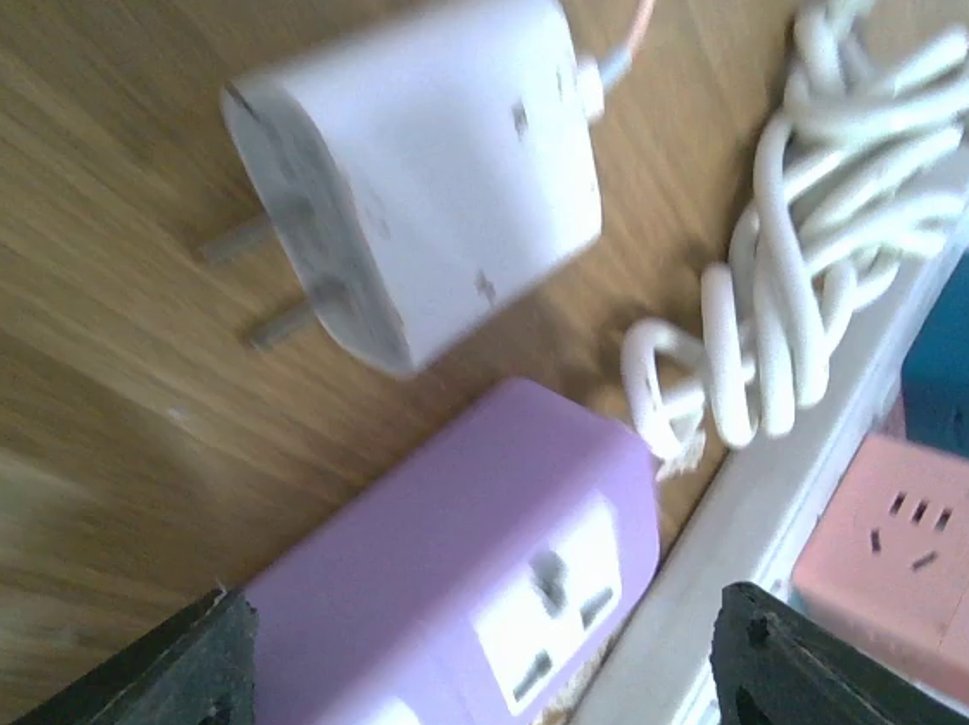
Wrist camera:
Measured along the approach axis, the fingertips are short of the purple power strip at [370, 610] by 0.5 in.
To point right at the white plug at [417, 154], I need to shift 0.3 in to the left and 2.4 in up.
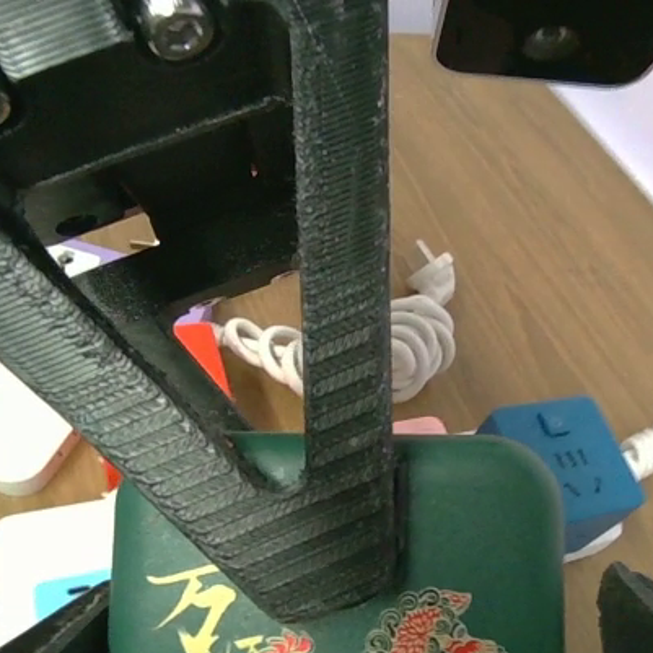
Measured along the approach axis, the fingertips are short of the blue cube at [569, 432] by 7.3 in.
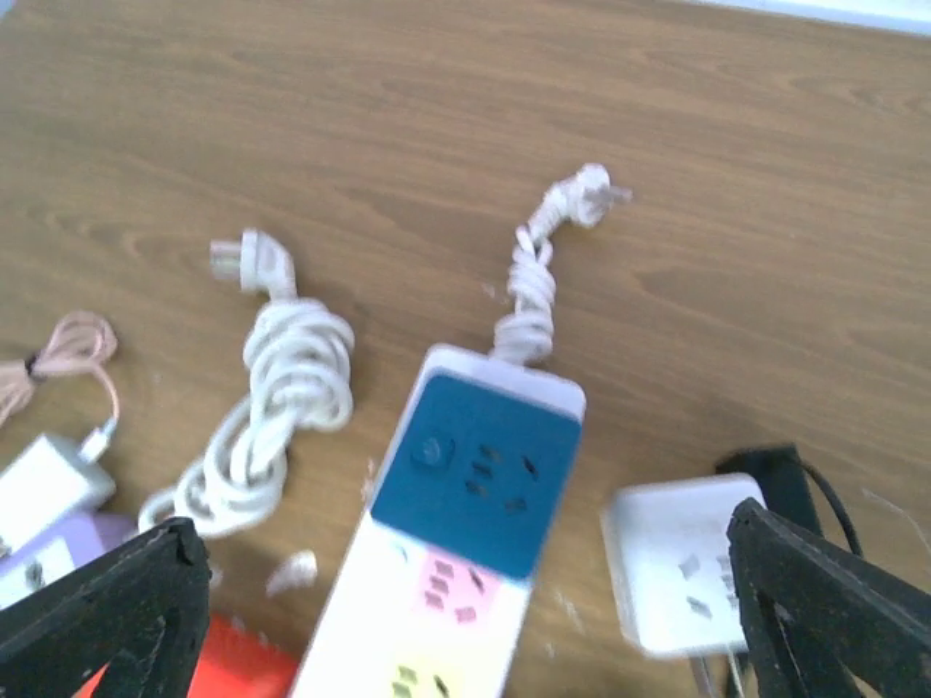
Measured along the approach axis, the fingertips are short of the blue socket block at [476, 476] by 3.3 in.
